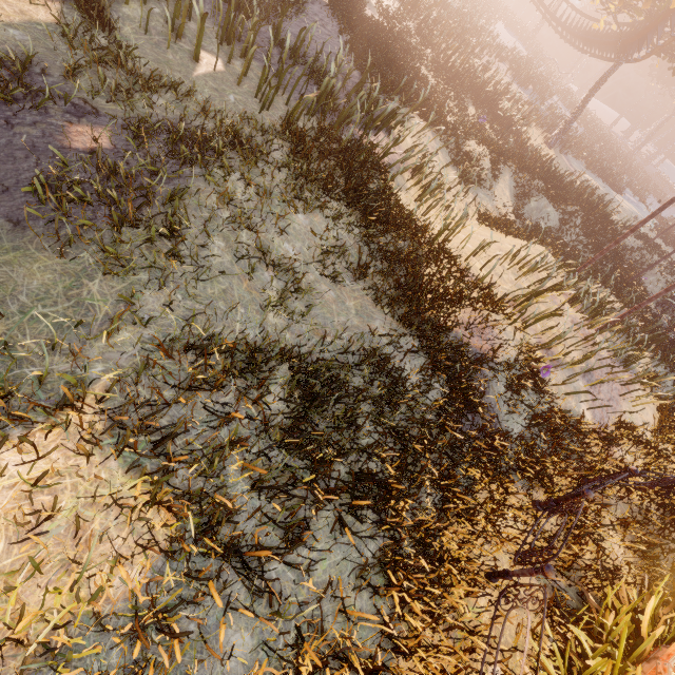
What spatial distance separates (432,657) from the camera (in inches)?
159

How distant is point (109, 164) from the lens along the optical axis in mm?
4766

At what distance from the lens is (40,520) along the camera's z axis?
2529 mm

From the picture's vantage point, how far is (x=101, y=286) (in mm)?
3758

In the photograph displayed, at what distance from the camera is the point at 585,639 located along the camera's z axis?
5.21m

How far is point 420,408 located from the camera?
6.06m

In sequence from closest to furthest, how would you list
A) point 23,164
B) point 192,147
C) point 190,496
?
point 190,496 < point 23,164 < point 192,147

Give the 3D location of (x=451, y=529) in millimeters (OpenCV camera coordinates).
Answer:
(1932, 3250, 5699)

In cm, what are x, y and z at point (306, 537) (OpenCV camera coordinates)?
(-32, 206, 348)

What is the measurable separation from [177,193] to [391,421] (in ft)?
15.8

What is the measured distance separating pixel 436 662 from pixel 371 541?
1405 mm

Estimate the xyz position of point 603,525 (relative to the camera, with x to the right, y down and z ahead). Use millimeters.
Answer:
(5570, 3937, 7059)

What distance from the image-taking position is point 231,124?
673 cm

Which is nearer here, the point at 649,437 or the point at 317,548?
the point at 317,548

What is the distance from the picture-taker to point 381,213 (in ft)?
26.8

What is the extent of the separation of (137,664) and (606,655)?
6.52 m

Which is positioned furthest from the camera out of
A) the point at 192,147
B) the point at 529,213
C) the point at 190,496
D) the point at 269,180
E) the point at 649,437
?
the point at 529,213

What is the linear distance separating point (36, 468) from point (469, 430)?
667 centimetres

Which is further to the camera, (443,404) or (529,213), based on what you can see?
(529,213)

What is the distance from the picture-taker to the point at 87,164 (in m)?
4.55

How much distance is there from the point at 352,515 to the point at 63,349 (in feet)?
11.9

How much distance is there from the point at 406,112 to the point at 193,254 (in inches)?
505

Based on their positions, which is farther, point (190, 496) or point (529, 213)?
point (529, 213)
